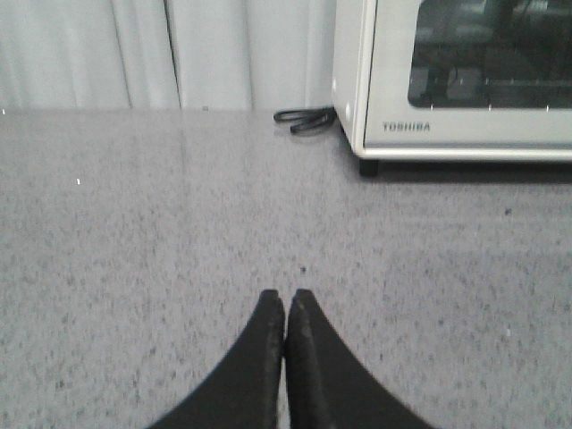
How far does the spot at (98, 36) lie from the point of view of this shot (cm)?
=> Its depth is about 60 cm.
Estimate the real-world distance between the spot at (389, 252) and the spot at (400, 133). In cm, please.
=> Best guess: 13 cm.
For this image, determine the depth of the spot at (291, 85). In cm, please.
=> That's 65 cm.
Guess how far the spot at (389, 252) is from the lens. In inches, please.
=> Around 12 in.
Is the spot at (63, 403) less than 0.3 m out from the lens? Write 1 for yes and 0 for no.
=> 1
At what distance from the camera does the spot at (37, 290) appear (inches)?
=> About 10 in from the camera.
